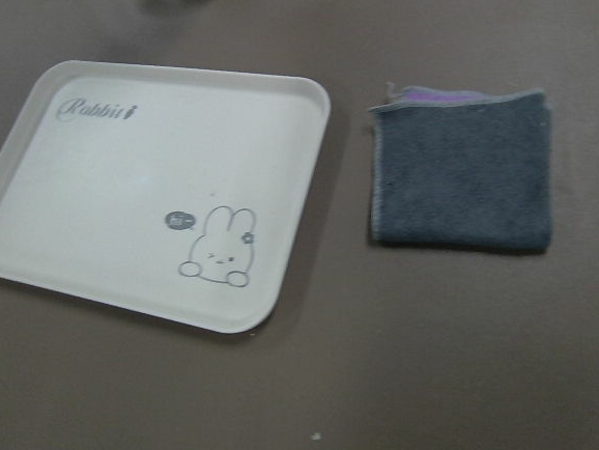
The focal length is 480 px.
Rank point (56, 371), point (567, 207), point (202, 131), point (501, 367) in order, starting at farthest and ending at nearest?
point (202, 131) > point (56, 371) > point (567, 207) > point (501, 367)

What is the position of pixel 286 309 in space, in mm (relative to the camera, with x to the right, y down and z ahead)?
(-10, 62, 352)

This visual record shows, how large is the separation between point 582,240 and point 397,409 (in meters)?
0.169

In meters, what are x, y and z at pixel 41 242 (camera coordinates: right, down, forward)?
(-0.226, 0.015, 0.423)

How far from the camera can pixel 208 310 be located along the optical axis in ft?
1.190

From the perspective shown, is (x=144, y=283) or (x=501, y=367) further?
(x=144, y=283)

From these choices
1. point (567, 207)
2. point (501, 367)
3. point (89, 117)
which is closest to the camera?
point (501, 367)

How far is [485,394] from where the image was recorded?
0.303 metres

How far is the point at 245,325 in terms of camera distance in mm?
345

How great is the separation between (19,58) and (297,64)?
31.8cm

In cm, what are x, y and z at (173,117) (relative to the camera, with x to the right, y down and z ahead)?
(-11.5, -9.8, 44.0)

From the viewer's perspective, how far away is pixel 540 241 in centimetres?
32.0

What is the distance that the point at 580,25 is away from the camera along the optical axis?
0.384 meters

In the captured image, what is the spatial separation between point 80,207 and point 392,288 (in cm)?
28.1

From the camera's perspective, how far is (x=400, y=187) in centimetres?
35.5

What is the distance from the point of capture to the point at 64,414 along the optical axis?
361 millimetres

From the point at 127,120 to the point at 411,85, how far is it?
261mm

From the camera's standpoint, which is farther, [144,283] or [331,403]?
[144,283]

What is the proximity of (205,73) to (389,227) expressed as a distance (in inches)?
8.96

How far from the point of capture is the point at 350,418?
12.43 inches

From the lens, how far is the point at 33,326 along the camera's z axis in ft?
1.295

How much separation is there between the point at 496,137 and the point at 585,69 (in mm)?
94
